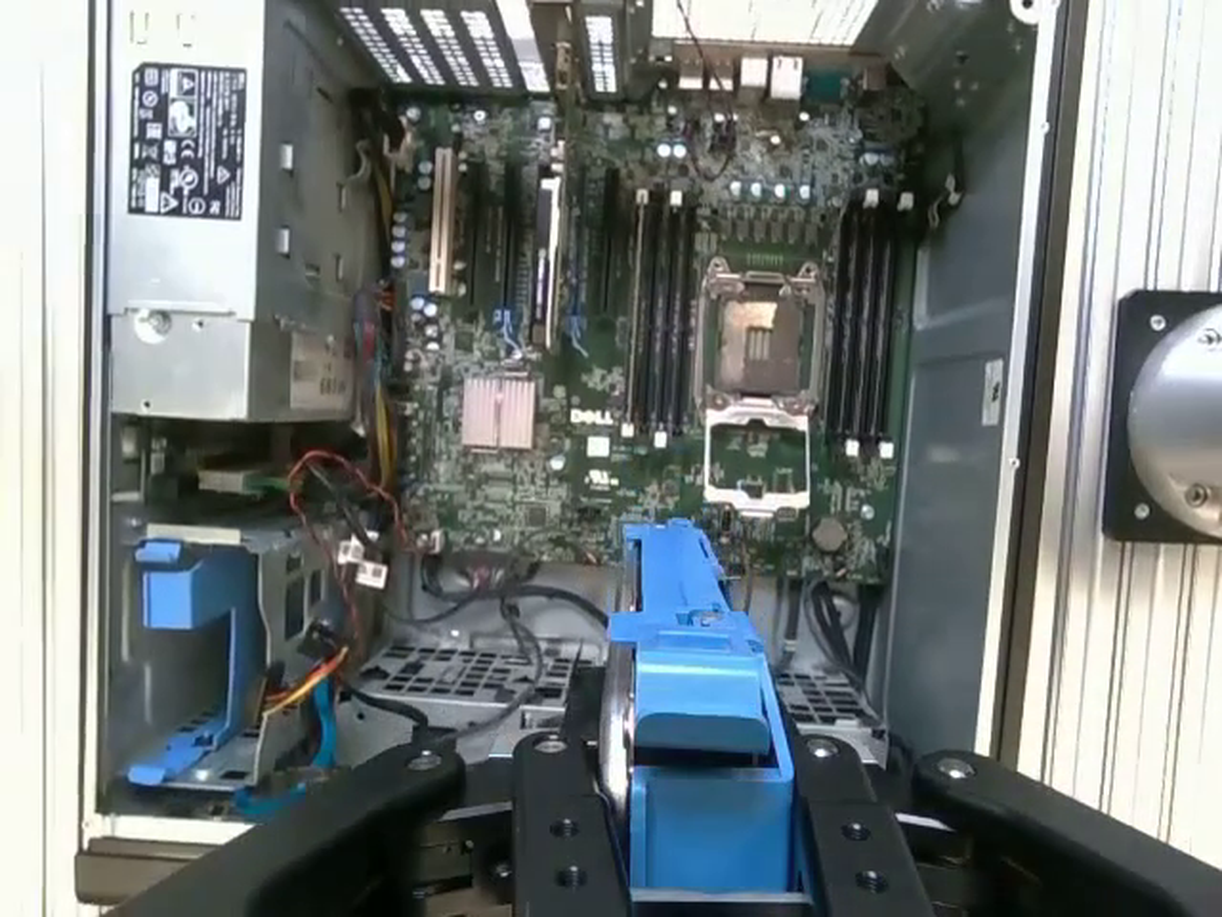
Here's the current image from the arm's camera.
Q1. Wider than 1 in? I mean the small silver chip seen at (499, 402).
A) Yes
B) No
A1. A) Yes

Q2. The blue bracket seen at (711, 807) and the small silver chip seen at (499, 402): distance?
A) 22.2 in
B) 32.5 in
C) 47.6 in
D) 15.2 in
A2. D) 15.2 in

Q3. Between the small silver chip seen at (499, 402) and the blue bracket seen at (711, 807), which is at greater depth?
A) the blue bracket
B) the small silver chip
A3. B) the small silver chip

